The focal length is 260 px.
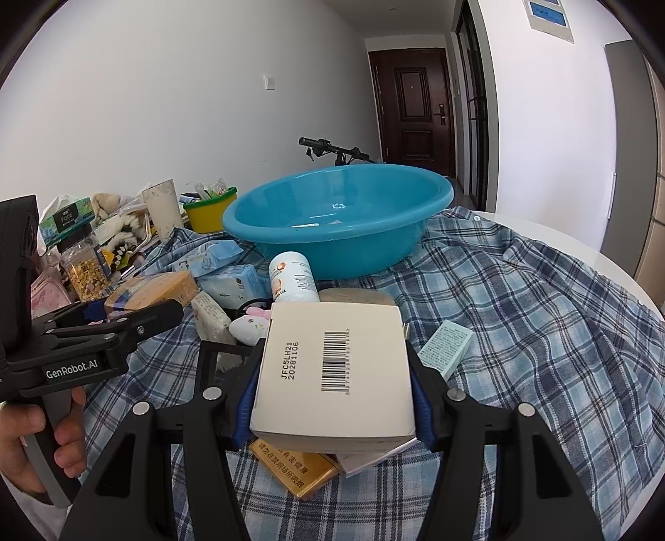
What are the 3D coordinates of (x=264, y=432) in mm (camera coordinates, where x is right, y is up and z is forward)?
(-22, -51, 72)

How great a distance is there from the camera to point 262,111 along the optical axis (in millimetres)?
1139

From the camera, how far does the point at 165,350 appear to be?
260 millimetres

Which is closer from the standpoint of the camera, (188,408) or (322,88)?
(188,408)

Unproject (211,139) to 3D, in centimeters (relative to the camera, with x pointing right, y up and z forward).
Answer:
(-50.6, 58.9, 87.9)

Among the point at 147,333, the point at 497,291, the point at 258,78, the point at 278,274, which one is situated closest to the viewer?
the point at 147,333

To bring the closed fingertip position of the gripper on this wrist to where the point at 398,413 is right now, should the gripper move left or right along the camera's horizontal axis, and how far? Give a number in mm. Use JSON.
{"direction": "right", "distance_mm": 22}

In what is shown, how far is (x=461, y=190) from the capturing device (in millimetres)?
3043

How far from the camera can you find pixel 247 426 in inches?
2.81

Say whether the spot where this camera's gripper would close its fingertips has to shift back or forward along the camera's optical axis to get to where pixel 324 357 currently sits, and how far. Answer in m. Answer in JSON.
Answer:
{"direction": "back", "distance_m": 0.037}

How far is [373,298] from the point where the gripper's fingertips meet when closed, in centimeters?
12.7

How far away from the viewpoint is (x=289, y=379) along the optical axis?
8.6 centimetres

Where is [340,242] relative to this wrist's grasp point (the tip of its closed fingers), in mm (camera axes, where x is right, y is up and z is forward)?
(8, 73, 128)

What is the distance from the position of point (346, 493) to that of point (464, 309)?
8.11 inches

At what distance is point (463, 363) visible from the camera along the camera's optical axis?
7.44 inches

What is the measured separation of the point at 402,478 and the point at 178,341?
281 millimetres

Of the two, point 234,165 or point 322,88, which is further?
point 322,88

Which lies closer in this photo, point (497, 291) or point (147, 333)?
point (147, 333)

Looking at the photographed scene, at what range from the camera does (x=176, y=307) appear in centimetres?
14.5

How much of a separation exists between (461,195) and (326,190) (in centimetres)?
306.2

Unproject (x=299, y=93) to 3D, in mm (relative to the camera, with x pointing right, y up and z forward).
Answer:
(-220, 1280, 1417)

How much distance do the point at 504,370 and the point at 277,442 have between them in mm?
197

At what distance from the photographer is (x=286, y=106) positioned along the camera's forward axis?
132.4cm

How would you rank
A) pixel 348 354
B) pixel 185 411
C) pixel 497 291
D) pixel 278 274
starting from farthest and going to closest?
pixel 497 291
pixel 278 274
pixel 348 354
pixel 185 411

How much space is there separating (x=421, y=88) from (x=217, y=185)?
154.86 inches

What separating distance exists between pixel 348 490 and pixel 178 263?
0.268 m

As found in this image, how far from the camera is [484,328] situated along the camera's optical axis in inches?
8.62
